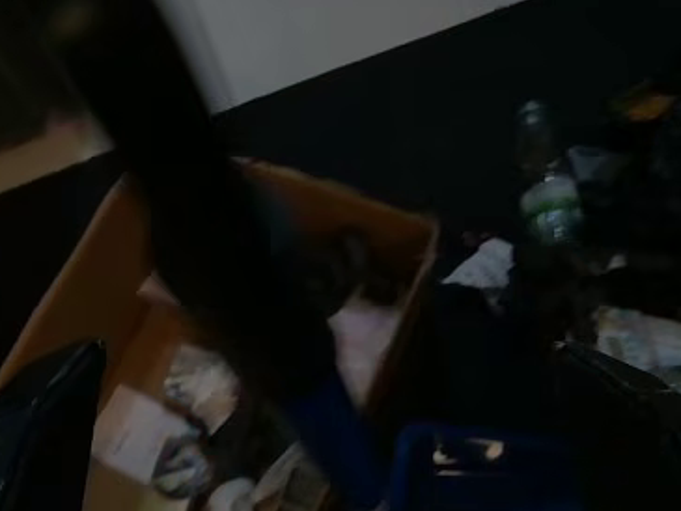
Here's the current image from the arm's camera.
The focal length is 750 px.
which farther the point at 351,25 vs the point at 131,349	The point at 351,25.
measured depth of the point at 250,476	59.1 centimetres.
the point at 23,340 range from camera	53.3 centimetres.
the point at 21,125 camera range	76.8 centimetres.
